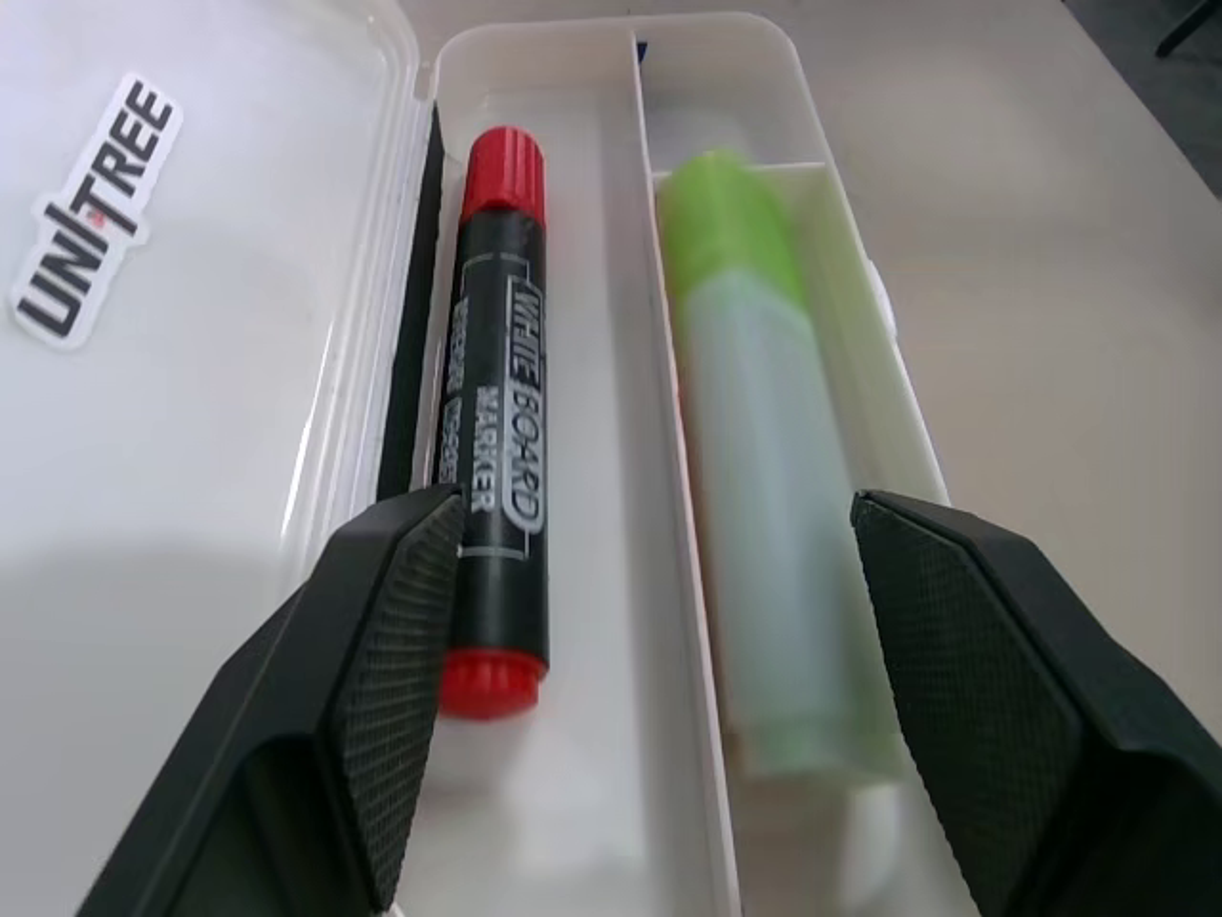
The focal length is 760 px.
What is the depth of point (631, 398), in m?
0.130
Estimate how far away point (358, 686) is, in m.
0.063
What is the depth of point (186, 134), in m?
0.108
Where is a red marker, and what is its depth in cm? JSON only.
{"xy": [489, 419], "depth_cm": 11.5}
